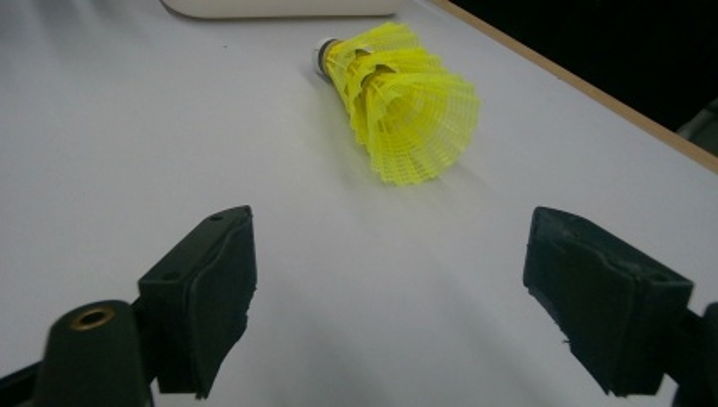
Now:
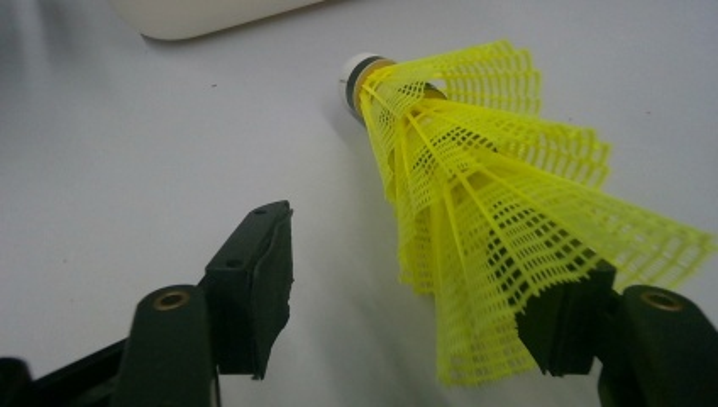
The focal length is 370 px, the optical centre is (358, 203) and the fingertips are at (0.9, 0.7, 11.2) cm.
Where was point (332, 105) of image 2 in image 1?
[308, 67]
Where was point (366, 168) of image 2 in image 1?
[330, 109]
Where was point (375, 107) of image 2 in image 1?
[335, 68]
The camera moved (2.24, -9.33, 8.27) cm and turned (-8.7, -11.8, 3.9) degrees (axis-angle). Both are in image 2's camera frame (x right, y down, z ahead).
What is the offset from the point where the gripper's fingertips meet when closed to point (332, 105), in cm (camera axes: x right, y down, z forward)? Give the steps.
Match in image 1: (308, 67)
Lens distortion: small
Corrected for the turn = (308, 67) rotated by (8.7, 11.8, -3.9) degrees = (372, 2)
Parallax in y = 2 - 105 = -103 px
Pixels from centre = 2 - 203 = -201 px
Depth = (focal length * move down - pixels from centre * move ahead) / parallax = (370 * (-9.33) - (-201) * 8.27) / (-103) = (-3452.1 - (-1662.27)) / (-103) = -1789.83 / (-103) = 17.4 cm
Right of the camera = (x - centre x) * depth / focal length = (332 - 358) * 17.4 / 370 = -1.2 cm
Down from the camera = (y - centre y) * depth / focal length = (105 - 203) * 17.4 / 370 = -4.6 cm
From the fingertips = (right, down, depth) - fingertips = (-1.2, -4.6, 17.4) - (0.9, 0.7, 11.2) = (-2.1, -5.3, 6.2) cm
Is that point where the fingertips would close? no
